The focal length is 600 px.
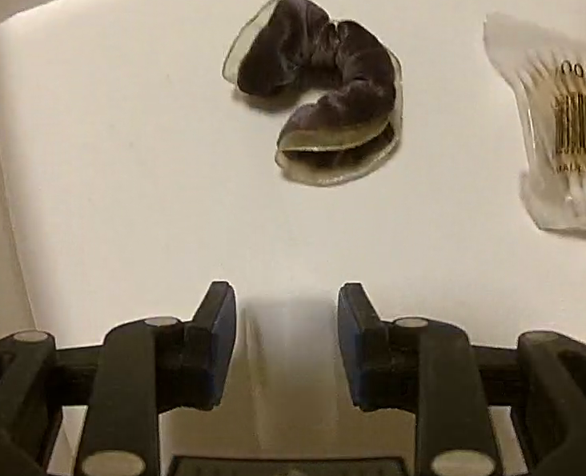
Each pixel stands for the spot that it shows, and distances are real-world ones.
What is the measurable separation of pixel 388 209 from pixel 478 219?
0.034 metres

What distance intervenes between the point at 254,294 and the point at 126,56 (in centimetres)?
11.3

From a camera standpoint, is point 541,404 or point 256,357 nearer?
point 541,404

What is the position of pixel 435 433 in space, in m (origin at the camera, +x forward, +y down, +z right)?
(0.071, 0.025, 0.018)

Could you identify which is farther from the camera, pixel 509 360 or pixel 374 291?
pixel 374 291

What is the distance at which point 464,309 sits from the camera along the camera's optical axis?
207 millimetres

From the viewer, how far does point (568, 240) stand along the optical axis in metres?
0.211

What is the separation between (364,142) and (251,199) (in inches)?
1.82

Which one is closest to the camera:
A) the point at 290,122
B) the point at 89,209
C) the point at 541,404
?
the point at 541,404

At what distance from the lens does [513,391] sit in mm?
93

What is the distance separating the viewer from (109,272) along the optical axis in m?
0.213

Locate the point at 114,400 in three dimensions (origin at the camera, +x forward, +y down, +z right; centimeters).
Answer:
(7.9, 2.3, -2.4)

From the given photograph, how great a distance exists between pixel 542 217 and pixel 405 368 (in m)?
0.125

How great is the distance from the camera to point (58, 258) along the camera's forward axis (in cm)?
21.4

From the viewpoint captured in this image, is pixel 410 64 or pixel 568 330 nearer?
pixel 568 330

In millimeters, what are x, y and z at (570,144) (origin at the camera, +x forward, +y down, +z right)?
(194, -31, 99)

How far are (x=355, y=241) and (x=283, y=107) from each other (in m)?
0.059

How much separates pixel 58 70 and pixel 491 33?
184 mm

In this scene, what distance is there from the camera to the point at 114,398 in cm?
7.9

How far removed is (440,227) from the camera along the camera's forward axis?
0.705ft

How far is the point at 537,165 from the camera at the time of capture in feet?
0.656

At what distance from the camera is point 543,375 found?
0.081m

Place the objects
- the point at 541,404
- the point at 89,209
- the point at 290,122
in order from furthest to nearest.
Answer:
the point at 89,209
the point at 290,122
the point at 541,404
